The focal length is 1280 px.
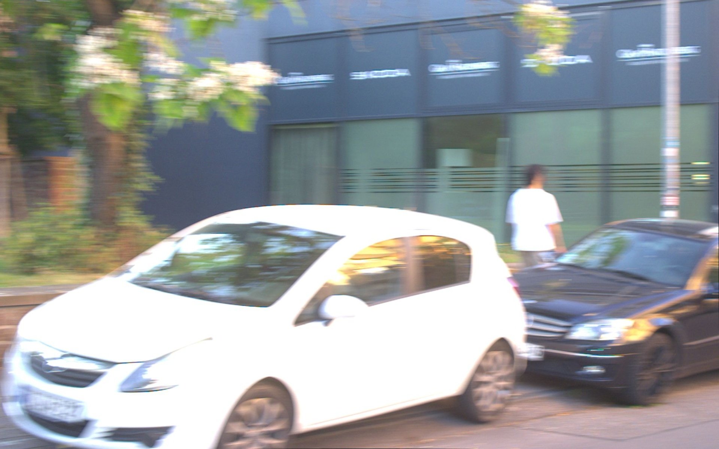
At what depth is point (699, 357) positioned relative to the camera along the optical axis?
11.2 metres

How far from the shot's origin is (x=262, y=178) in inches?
960

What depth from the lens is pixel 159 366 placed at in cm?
700

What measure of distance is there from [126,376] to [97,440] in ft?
1.28

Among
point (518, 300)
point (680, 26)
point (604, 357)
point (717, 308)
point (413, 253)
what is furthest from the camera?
point (680, 26)

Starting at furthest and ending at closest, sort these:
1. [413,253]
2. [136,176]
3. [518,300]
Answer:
[136,176]
[518,300]
[413,253]

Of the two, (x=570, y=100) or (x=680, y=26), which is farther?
(x=570, y=100)

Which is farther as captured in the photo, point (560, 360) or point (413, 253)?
point (560, 360)

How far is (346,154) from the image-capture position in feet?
88.1

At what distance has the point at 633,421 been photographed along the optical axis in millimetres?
9826

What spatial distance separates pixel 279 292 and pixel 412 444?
163 centimetres

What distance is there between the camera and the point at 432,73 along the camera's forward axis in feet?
71.4

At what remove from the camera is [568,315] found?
407 inches

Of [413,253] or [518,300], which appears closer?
[413,253]

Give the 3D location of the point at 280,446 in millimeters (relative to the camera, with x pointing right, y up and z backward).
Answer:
(-443, -1295, -7389)

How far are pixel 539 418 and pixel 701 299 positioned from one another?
6.75 ft

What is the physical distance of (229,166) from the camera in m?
24.9

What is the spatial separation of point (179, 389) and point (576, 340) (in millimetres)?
4426

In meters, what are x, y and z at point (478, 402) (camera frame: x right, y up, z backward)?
(0.86, -1.28, -9.02)

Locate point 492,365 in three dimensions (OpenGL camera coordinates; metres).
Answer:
(0.96, -1.02, -9.07)

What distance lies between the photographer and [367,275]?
8637 millimetres

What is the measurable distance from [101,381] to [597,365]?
448 centimetres

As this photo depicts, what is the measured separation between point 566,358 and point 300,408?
3445 mm
